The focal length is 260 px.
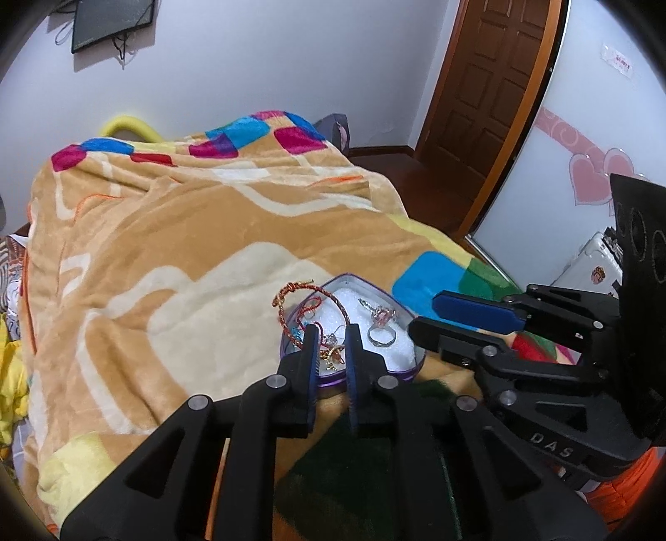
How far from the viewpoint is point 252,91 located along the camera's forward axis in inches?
40.77

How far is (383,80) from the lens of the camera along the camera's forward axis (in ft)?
4.476

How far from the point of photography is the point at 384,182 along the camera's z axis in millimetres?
508

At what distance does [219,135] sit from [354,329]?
2.114 ft

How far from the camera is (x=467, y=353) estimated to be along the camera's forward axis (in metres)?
0.102

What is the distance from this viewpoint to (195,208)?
0.240 meters

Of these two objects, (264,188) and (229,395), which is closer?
(229,395)

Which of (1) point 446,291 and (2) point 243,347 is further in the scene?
(2) point 243,347

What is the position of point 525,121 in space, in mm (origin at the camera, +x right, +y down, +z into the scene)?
(761, -583, 669)

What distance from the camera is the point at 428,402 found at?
67 mm

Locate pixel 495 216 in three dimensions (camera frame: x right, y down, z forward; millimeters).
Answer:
(762, -245, 1017)

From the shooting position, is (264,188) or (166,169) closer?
(264,188)

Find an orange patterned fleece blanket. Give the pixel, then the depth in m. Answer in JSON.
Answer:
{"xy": [175, 266], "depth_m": 0.204}

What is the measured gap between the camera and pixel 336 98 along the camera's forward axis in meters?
1.329

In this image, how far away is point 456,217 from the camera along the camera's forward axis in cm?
149.1

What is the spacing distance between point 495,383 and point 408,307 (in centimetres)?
15.0

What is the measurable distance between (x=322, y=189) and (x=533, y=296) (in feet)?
1.180

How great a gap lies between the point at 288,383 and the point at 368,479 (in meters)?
0.115
